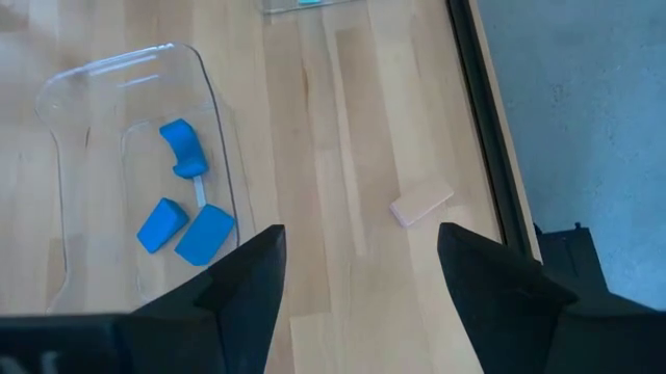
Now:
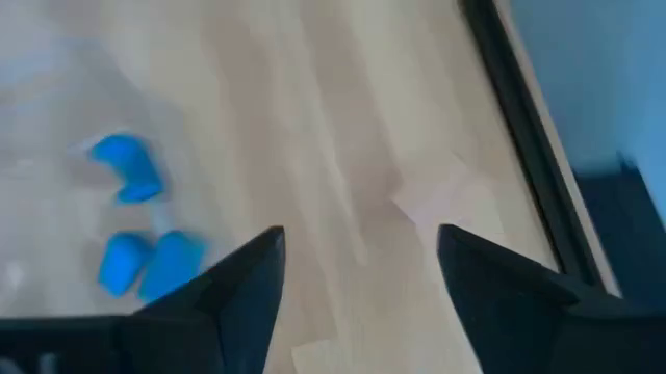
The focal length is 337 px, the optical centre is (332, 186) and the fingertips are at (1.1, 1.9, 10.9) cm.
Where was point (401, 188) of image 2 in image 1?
[399, 198]
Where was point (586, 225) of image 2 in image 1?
[532, 237]
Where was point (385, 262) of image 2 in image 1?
[379, 256]
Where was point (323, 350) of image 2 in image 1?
[317, 322]
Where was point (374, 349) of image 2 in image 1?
[359, 326]
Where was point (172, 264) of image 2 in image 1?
[208, 230]
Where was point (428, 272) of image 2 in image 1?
[412, 268]
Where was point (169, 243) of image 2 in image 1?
[206, 215]
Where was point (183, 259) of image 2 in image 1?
[219, 227]
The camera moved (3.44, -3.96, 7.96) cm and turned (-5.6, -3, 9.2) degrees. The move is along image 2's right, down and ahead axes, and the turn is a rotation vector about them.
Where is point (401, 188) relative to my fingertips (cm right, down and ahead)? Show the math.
In image 1: (399, 198)
Lens distortion: small
Without the rotation = (399, 198) rotated by (5.6, 3, -9.2) degrees = (416, 153)
Parallax in y = 153 - 188 = -35 px
Pixels from centre = 153 - 186 = -33 px
Depth = (focal length * move down - pixels from centre * move ahead) / parallax = (337 * (-3.96) - (-33) * 7.96) / (-35) = (-1334.52 - (-262.68)) / (-35) = -1071.84 / (-35) = 30.6 cm
Right of the camera = (x - centre x) * depth / focal length = (401 - 332) * 30.6 / 337 = 6.3 cm
Down from the camera = (y - centre y) * depth / focal length = (188 - 186) * 30.6 / 337 = 0.2 cm
Offset = (right, down, depth) - fingertips = (6.3, 0.2, 30.6) - (1.1, 1.9, 10.9) = (5.2, -1.7, 19.7) cm
If I closed now, would that point be between the fingertips? no
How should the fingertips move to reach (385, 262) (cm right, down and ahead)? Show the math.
In image 1: (379, 256)
Lens distortion: small
Without the rotation = (379, 256) rotated by (5.6, 3, -9.2) degrees = (404, 213)
Parallax in y = 213 - 262 = -49 px
Pixels from centre = 213 - 186 = 27 px
Depth = (focal length * move down - pixels from centre * move ahead) / parallax = (337 * (-3.96) - 27 * 7.96) / (-49) = (-1334.52 - 214.92) / (-49) = -1549.44 / (-49) = 31.6 cm
Right of the camera = (x - centre x) * depth / focal length = (385 - 332) * 31.6 / 337 = 5.0 cm
Down from the camera = (y - centre y) * depth / focal length = (262 - 186) * 31.6 / 337 = 7.1 cm
Offset = (right, down, depth) - fingertips = (5.0, 7.1, 31.6) - (1.1, 1.9, 10.9) = (3.9, 5.2, 20.7) cm
If I closed now, would that point be between the fingertips? no
